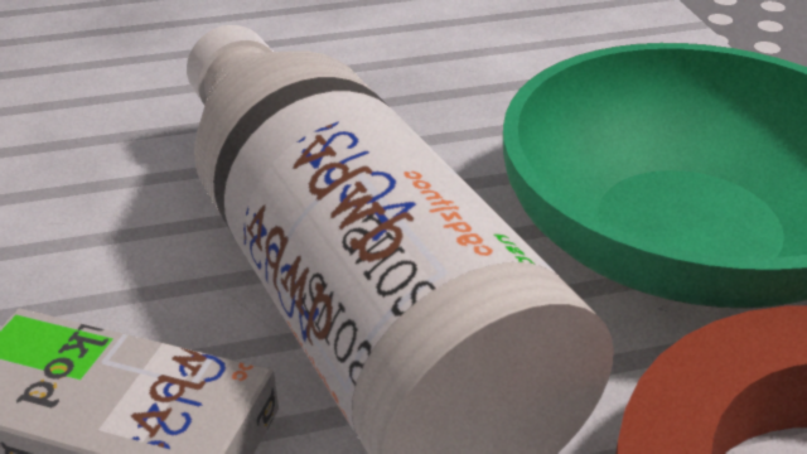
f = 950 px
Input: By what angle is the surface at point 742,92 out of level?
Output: 66 degrees
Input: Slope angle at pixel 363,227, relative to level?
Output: 25 degrees
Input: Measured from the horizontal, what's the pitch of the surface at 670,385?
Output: 0 degrees
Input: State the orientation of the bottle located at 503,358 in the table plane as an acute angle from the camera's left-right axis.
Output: 62 degrees
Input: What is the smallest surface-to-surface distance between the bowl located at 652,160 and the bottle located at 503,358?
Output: 0.7 in
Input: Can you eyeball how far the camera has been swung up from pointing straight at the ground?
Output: 52 degrees
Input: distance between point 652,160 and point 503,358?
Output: 6.1 in
